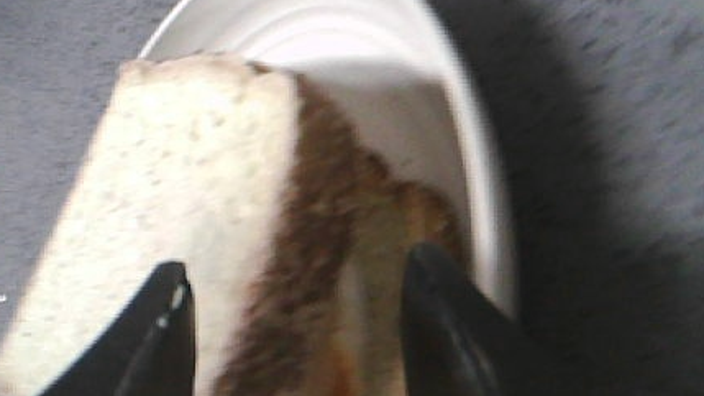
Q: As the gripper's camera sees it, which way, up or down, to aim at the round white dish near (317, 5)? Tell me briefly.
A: Up, toward the round white dish near (317, 5).
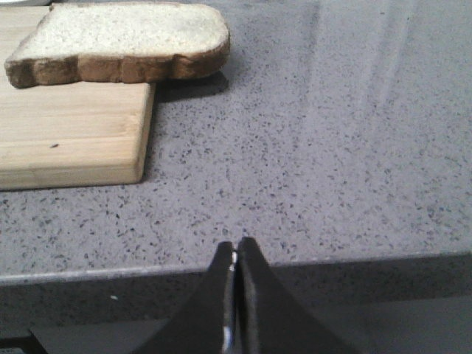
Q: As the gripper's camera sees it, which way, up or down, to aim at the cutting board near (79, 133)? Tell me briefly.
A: Up, toward the cutting board near (79, 133).
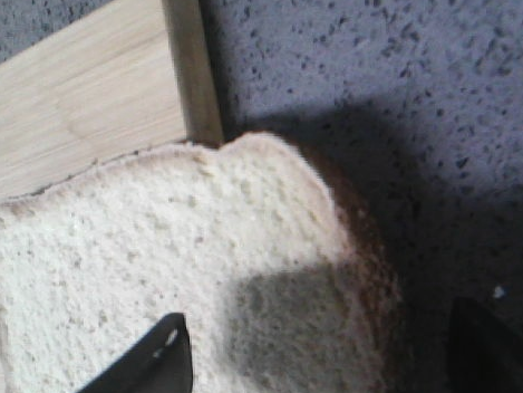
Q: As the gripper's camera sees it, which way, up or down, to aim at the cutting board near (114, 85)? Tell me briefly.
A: Up, toward the cutting board near (114, 85).
